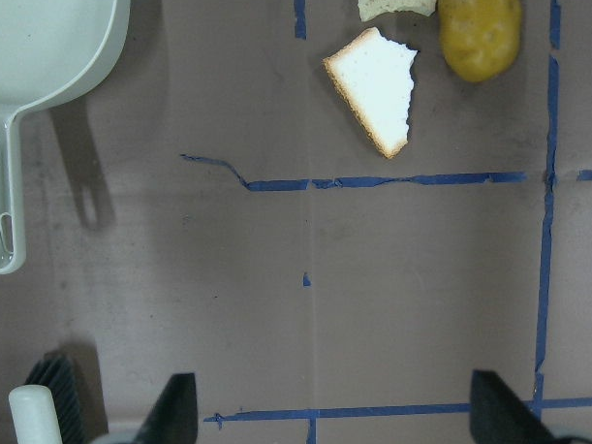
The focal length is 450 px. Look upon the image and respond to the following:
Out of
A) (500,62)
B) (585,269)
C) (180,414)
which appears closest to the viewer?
(180,414)

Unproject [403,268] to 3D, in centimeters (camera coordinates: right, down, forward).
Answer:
(10.7, 4.6, 45.0)

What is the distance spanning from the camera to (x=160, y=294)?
453 millimetres

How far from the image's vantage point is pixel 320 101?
1.395ft

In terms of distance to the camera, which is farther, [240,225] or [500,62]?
[240,225]

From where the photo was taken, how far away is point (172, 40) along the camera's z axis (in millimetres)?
416

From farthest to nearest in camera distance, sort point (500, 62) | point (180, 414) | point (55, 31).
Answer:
1. point (55, 31)
2. point (500, 62)
3. point (180, 414)

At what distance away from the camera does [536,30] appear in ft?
1.36

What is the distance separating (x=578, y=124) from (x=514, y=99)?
0.07 metres

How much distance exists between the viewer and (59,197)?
43.8cm

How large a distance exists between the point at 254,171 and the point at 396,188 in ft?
0.46

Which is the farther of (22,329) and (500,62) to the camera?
(22,329)

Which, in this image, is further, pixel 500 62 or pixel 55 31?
pixel 55 31

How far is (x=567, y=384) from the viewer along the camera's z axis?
0.47 metres

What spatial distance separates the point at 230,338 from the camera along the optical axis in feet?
1.51

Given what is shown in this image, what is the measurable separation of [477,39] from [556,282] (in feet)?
0.83

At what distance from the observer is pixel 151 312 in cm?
45.6

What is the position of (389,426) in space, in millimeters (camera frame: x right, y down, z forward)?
(99, 216, 476)

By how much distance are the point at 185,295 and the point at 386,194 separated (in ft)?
0.73

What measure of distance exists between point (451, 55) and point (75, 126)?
351mm

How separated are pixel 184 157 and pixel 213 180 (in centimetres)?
3.5

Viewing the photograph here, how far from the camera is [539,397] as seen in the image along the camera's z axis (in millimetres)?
473

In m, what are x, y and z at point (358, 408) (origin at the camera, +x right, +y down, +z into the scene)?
(0.065, 0.196, 0.473)
